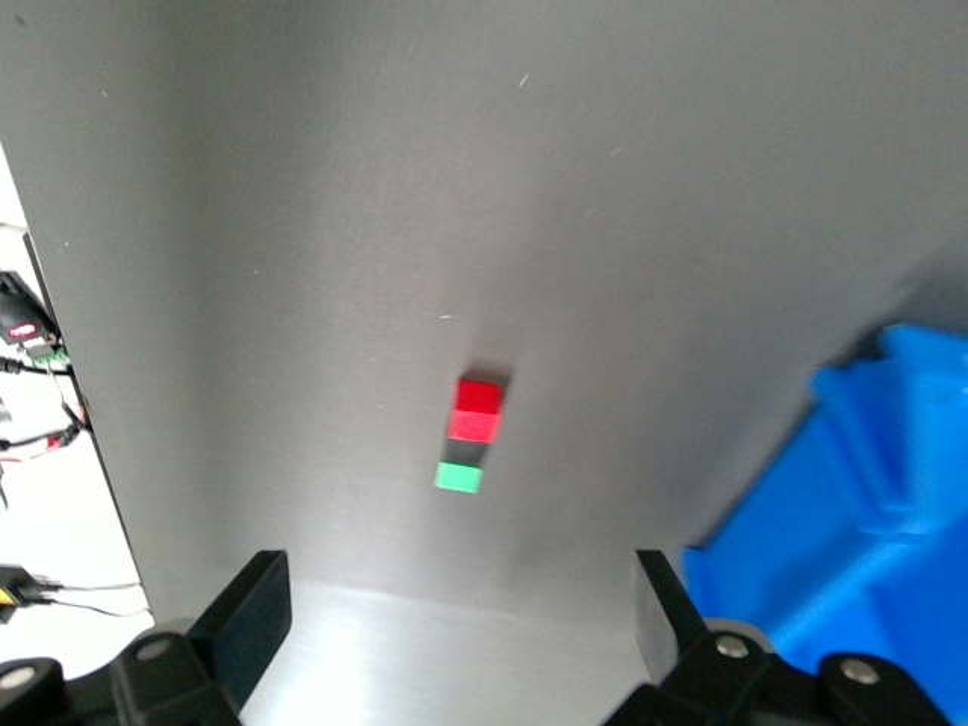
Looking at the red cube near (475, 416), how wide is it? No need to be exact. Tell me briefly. The red cube near (475, 416): about 4 centimeters.
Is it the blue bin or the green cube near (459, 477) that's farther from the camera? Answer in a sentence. The green cube is more distant.
